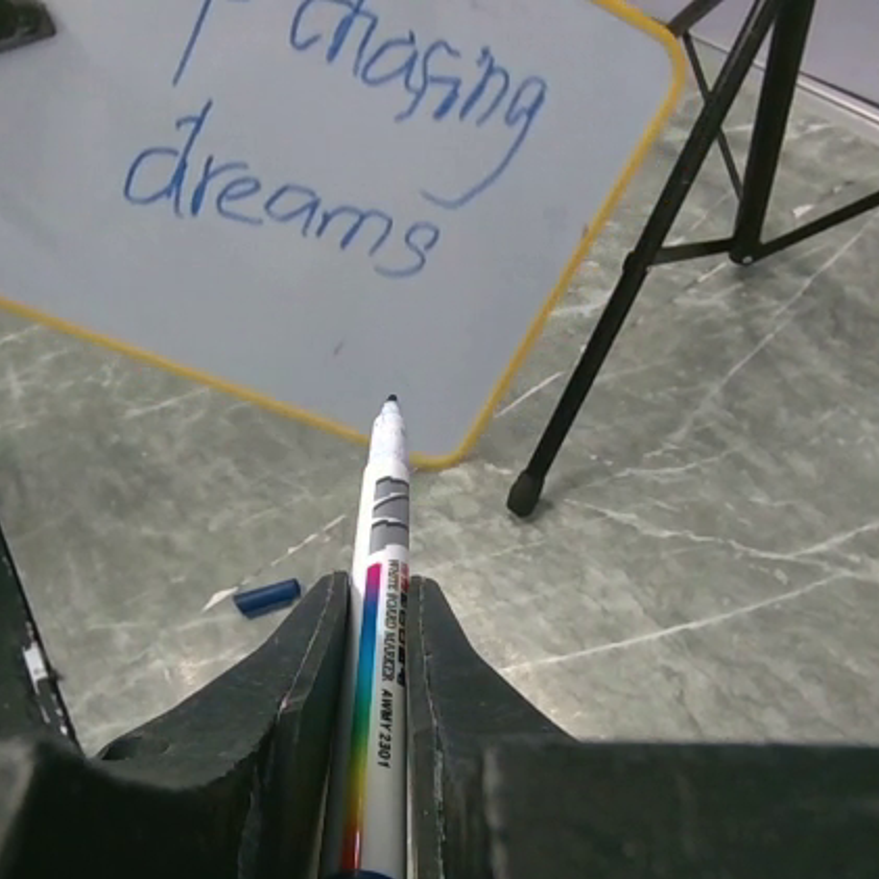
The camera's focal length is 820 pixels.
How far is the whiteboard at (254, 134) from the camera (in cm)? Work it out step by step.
Physical size ≈ 30.0 cm
Edge pixels: (26, 49), (580, 257)
Size in the image = √((580 − 26)² + (257 − 49)²) = 592 px
Distance = focal length × physical size ÷ size in the image = 820 × 30.0 ÷ 592 = 41.6 cm
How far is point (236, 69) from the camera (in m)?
0.40
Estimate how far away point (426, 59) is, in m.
0.41
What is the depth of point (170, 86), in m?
0.41
